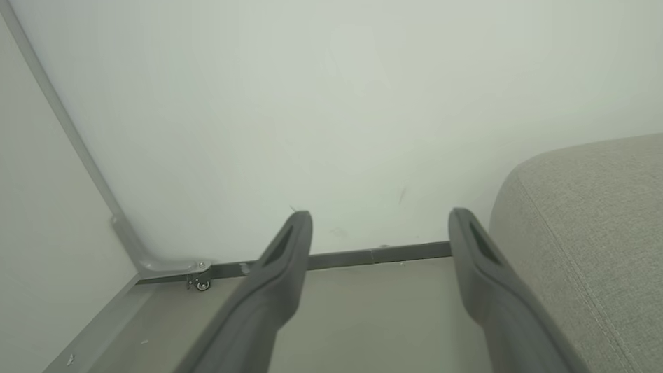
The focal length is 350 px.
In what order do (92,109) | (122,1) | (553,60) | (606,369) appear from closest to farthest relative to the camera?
(606,369)
(553,60)
(122,1)
(92,109)

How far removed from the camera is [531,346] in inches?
2.44

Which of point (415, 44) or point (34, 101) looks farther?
point (34, 101)

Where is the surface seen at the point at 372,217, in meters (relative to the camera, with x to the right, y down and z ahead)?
(0.101, 0.079, 0.854)

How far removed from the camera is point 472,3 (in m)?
0.611

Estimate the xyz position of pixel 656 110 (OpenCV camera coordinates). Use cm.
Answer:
(63.0, -14.9, 62.4)

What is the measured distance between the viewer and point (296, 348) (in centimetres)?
72.2

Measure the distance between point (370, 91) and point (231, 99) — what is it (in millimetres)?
302

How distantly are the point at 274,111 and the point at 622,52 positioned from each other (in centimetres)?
67.9

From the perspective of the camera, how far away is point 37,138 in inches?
32.06

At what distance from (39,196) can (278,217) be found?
0.517 meters

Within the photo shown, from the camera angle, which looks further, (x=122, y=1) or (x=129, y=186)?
(x=129, y=186)

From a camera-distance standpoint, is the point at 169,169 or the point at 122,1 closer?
the point at 122,1

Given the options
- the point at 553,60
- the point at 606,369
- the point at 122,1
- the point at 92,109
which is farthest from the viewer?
the point at 92,109

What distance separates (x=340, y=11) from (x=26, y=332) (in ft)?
2.914

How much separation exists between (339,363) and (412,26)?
65.5 cm

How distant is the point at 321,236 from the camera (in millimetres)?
903

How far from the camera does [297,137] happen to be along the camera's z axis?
2.609 feet

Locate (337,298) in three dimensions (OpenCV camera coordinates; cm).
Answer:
(1.6, 27.0, 82.4)

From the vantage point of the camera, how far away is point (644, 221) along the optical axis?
288 millimetres

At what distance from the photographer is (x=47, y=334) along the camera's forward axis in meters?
0.750

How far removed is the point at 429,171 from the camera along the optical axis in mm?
771

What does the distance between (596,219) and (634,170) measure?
103 millimetres
